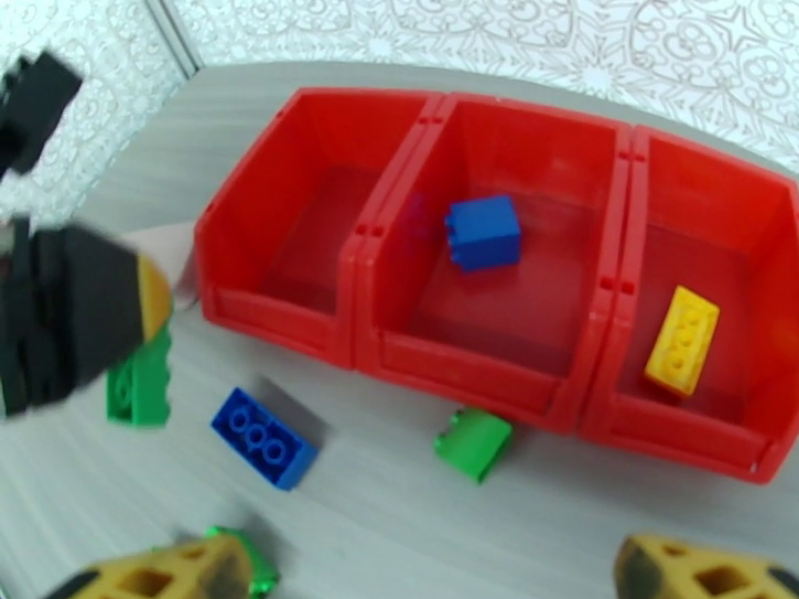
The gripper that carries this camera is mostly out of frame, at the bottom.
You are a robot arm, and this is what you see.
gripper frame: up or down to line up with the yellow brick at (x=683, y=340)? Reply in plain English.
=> For pointing at the yellow brick at (x=683, y=340), the required vertical shift in the gripper's own frame is down.
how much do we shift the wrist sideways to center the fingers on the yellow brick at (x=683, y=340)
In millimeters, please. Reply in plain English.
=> The arm's lateral step to align the jaws with the yellow brick at (x=683, y=340) is 143 millimeters right.
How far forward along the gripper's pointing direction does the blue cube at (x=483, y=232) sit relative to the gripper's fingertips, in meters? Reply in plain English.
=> The axial distance from the jaws to the blue cube at (x=483, y=232) is 0.210 meters.
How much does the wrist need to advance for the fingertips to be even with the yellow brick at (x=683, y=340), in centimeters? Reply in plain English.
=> The along-axis distance from the fingertips to the yellow brick at (x=683, y=340) works out to 15.8 centimeters.
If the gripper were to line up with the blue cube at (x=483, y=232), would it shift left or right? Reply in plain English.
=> The side of the gripper that the blue cube at (x=483, y=232) is on is the right.
